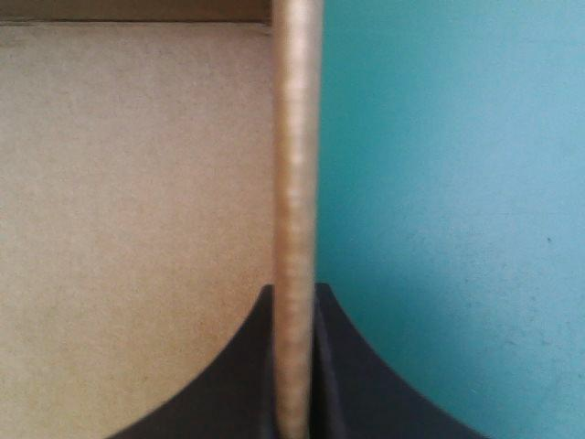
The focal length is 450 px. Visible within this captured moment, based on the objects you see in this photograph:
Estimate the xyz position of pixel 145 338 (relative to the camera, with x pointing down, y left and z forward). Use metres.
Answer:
(0.053, 0.055, 0.170)

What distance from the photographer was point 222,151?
0.165 metres

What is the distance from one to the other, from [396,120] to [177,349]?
0.288 meters

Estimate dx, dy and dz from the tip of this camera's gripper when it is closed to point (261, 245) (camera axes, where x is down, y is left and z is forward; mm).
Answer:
(-15, 12, 45)

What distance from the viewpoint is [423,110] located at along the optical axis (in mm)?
387

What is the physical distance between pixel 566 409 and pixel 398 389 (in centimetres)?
27.9

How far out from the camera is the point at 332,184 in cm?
39.7

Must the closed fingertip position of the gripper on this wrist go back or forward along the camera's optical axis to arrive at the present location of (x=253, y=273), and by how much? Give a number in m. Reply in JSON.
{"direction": "forward", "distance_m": 0.047}

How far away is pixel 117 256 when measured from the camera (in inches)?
6.62

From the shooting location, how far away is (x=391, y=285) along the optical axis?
34.9 centimetres

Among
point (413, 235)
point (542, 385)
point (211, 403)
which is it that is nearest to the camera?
point (211, 403)

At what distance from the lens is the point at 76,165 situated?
16.5 centimetres

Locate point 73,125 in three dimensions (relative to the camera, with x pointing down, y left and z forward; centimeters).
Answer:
(-2.6, 7.9, 16.5)

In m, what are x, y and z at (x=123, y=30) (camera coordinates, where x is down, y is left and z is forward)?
(-0.060, 0.060, 0.163)

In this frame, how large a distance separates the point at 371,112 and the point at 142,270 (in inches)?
11.36

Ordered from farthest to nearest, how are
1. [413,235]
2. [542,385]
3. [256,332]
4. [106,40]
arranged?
1. [413,235]
2. [542,385]
3. [106,40]
4. [256,332]

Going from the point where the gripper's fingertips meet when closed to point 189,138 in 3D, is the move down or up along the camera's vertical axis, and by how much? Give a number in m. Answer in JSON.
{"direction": "up", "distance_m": 0.054}

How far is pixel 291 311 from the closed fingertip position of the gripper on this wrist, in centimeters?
4.6

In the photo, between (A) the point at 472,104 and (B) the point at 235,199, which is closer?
(B) the point at 235,199

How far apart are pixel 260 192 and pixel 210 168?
0.80 inches

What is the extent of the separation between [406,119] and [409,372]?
204mm

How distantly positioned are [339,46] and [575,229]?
0.852 feet

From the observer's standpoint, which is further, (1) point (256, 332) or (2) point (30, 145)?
(2) point (30, 145)

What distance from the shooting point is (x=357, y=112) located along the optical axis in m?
0.411

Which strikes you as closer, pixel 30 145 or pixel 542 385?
pixel 30 145

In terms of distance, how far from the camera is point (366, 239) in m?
0.369

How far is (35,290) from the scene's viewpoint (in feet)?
0.557
